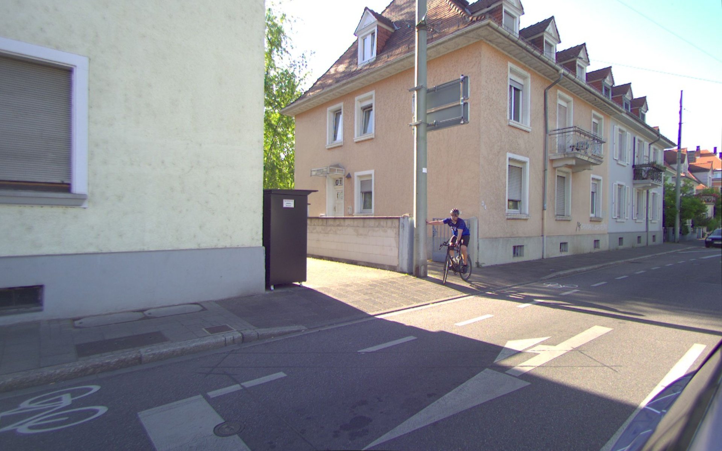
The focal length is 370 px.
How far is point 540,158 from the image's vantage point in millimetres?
14820

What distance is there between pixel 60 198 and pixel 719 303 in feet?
37.3

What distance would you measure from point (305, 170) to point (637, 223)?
21.1m

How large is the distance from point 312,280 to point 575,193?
1424 cm

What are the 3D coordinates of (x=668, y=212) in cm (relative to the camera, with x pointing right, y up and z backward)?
(2790, 70, -3334)

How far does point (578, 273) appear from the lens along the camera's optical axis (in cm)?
1153

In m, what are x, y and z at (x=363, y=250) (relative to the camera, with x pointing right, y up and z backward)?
(0.23, -0.85, -11.27)

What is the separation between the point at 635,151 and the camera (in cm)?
2324

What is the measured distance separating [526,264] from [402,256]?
5144 mm

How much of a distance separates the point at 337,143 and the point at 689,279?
1360cm

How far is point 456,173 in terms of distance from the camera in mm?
12847

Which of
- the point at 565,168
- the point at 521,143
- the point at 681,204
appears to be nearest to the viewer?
the point at 521,143

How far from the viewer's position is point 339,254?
12177 mm

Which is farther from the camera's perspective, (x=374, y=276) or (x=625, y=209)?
(x=625, y=209)

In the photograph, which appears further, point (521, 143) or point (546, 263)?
point (521, 143)

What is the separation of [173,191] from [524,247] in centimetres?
1240

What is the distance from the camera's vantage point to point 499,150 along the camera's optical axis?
12.8m

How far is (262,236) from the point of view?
755 centimetres

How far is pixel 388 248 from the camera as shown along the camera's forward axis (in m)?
10.5

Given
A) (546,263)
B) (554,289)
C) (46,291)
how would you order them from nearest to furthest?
(46,291) → (554,289) → (546,263)

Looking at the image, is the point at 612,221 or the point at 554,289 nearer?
the point at 554,289

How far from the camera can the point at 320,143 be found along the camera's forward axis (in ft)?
62.6

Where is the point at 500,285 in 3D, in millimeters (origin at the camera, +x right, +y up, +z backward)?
(3516, -1522, -9106)
